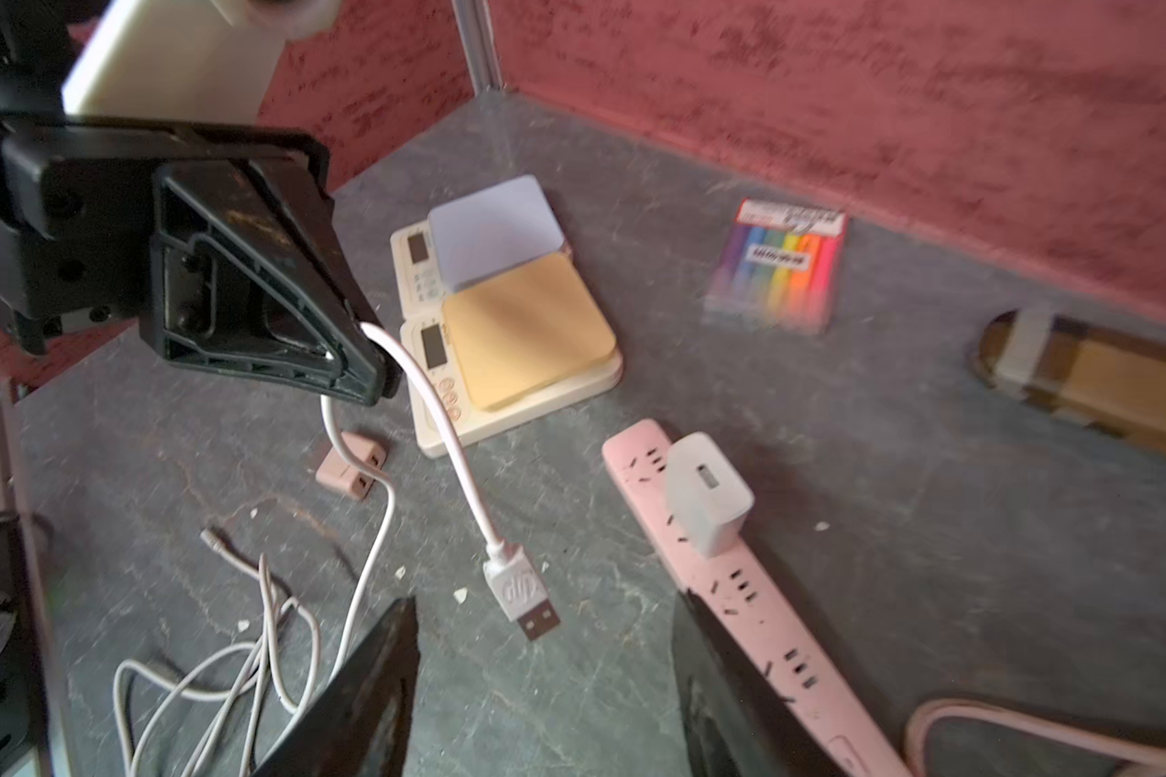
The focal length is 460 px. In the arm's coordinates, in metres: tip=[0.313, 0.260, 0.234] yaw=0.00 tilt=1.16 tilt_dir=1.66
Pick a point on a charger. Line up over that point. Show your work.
Charger: at (705, 495)
Where the gripper would land: (610, 718)
Offset right in the image ≈ 0.062 m
Offset up in the image ≈ 0.082 m
Image right, in the arm's axes = (cos(yaw), sin(yaw)) = (cos(0.00), sin(0.00)) = (1.000, 0.000)
Image up, in the arm's axes = (-sin(yaw), cos(yaw)) = (0.000, 1.000)
Move = offset right × image right + offset up × image up = 0.062 × (1.000, 0.000) + 0.082 × (0.000, 1.000) = (0.062, 0.082) m
New position = tip + move = (0.313, 0.260) + (0.062, 0.082) = (0.375, 0.342) m
Length of the move = √(0.062² + 0.082²) = 0.103 m
Lined up to begin with (within 0.02 m)? 0.103 ≥ 0.02, so no
